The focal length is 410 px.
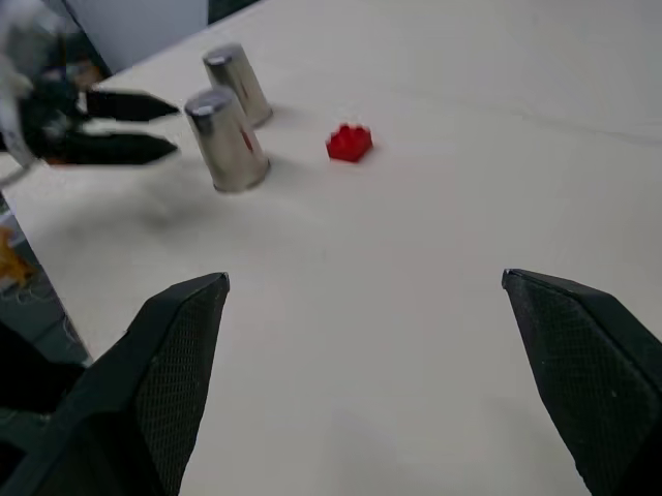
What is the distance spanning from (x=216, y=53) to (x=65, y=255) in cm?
24.3

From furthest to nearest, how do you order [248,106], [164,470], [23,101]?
[248,106] → [23,101] → [164,470]

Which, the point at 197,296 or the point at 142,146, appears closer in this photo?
the point at 197,296

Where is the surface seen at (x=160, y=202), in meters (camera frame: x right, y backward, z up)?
(-0.156, -0.385, 0.044)

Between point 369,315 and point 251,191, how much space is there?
0.580ft

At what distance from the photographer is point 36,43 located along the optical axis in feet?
0.980

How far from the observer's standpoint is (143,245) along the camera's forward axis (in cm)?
34.7

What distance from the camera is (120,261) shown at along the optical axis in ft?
1.115

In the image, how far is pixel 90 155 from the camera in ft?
1.004

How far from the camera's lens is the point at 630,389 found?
0.198ft

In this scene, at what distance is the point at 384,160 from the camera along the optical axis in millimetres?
347

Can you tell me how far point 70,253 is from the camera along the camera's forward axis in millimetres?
366

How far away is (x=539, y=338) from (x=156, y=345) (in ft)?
0.250

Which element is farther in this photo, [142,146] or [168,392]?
[142,146]

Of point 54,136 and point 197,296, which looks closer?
point 197,296

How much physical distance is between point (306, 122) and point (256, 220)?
146mm

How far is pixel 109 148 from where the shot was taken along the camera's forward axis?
304 millimetres

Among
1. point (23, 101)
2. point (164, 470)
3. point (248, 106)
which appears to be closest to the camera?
point (164, 470)

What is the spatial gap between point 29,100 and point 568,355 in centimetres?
37.5

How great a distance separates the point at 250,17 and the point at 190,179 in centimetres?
55.2

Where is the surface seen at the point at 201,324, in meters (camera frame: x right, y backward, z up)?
(-0.025, -0.083, -0.016)

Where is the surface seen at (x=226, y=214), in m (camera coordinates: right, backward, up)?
(-0.085, -0.348, 0.029)

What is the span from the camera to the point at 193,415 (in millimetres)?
76
